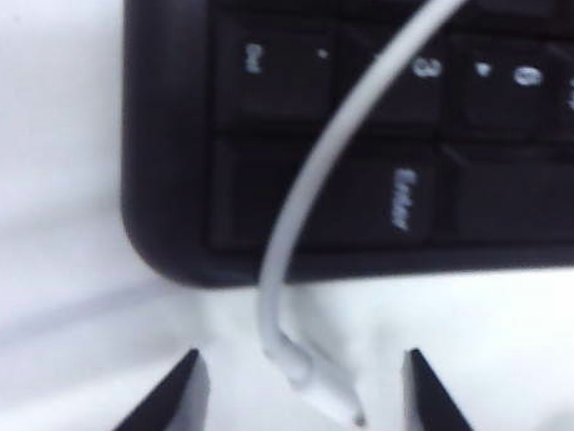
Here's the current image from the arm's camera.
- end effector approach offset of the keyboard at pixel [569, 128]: 31 mm
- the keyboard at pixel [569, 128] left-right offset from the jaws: 48 mm right
